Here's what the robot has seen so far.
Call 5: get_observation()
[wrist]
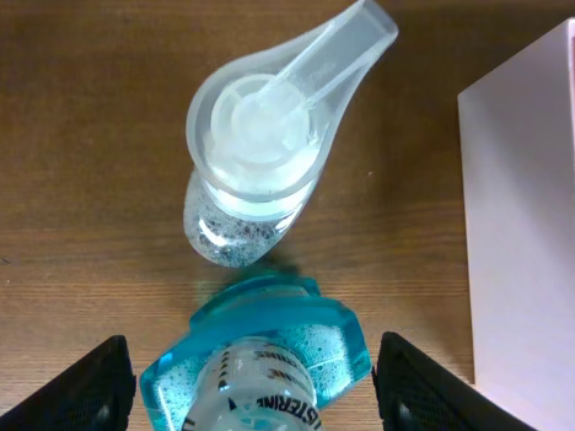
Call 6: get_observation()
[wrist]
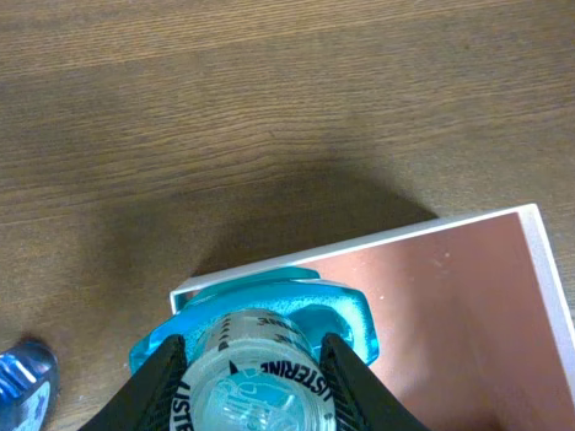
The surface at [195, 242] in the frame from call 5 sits 0.16m from the camera.
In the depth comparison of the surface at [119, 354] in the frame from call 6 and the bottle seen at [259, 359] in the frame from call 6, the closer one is the bottle seen at [259, 359] in the frame from call 6.
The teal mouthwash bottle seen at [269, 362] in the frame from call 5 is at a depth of 0.10m.
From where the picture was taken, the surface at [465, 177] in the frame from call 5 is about 0.26m away.
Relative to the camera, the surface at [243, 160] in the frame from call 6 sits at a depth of 0.29m.
